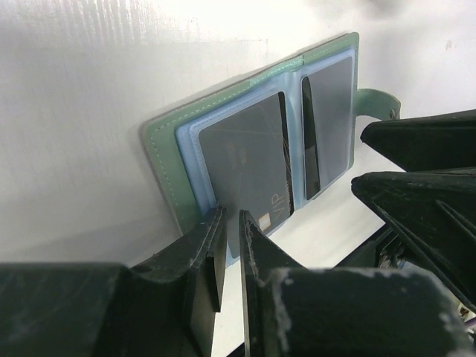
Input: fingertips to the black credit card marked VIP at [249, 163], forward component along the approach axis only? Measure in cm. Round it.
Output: 2
